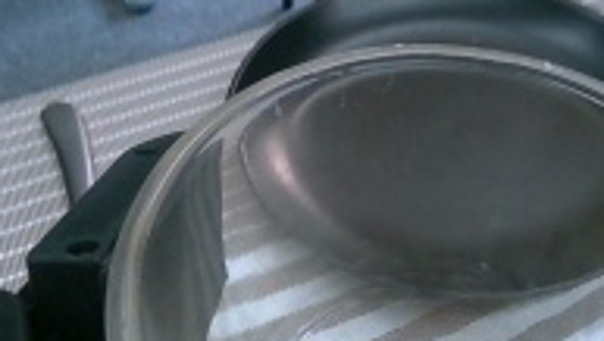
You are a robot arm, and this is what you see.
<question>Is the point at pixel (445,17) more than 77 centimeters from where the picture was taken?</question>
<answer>no</answer>
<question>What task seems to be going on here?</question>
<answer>A gripper seems to be handling or reaching towards clear glass and dark kitchenware on a table.</answer>
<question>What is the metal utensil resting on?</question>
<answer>The metal utensil is resting on the striped cloth.</answer>
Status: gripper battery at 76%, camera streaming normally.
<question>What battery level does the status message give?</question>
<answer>76%</answer>
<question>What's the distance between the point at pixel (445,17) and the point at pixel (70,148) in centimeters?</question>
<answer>About 20.2 centimeters.</answer>
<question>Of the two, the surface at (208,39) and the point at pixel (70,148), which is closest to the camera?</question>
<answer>That would be the point at pixel (70,148).</answer>
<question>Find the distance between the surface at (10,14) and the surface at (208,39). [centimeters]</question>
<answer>45.7 centimeters or so.</answer>
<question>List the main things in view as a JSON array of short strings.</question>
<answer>["clear glass lid or dish", "dark pan or bowl", "metal utensil handle", "striped cloth", "black gripper part"]</answer>
